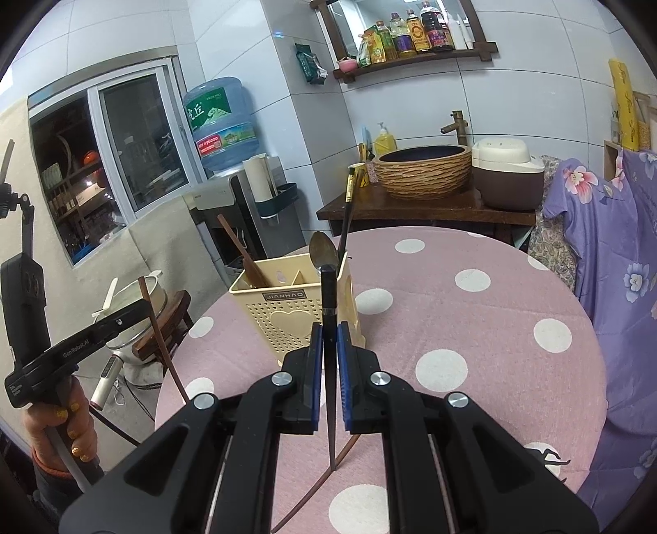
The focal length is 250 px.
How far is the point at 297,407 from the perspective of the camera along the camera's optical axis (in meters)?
0.067

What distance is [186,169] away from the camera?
1.010 meters

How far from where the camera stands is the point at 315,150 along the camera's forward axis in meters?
0.962

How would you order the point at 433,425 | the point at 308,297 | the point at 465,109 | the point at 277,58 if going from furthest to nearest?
the point at 465,109, the point at 277,58, the point at 308,297, the point at 433,425

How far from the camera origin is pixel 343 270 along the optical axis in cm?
28.1

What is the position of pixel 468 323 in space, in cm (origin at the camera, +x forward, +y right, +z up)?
(33.7, 21.4, -8.9)

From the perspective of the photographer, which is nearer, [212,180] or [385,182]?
[385,182]

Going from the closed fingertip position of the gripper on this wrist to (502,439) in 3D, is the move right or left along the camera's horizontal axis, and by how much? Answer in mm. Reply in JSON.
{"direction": "right", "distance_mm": 44}

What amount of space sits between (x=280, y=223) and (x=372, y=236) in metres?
0.519

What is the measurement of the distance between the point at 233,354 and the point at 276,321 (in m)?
0.182

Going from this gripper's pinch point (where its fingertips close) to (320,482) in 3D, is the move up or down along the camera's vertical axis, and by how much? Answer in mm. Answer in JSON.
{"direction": "down", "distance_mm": 200}

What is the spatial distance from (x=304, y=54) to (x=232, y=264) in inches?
40.22

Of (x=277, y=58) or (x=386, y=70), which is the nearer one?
(x=277, y=58)

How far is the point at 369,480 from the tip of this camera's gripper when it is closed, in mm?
206

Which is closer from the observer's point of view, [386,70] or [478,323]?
[478,323]

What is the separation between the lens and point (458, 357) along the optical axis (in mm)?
295

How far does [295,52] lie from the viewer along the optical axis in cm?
77.2

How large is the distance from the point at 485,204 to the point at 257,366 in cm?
75.2

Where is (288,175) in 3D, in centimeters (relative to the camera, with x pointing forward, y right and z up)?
(104.3, -17.7, 39.2)

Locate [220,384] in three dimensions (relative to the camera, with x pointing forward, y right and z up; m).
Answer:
(0.361, -0.182, -0.198)

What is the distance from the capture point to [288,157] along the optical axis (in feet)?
3.246

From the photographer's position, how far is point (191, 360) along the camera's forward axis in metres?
0.426

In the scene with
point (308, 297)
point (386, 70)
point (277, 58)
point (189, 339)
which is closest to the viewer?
point (308, 297)

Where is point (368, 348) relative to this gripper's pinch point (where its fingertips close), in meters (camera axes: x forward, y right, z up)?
(0.232, 0.058, -0.088)

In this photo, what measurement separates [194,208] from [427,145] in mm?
1131

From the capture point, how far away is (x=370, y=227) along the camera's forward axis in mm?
964

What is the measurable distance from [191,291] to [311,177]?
0.759 metres
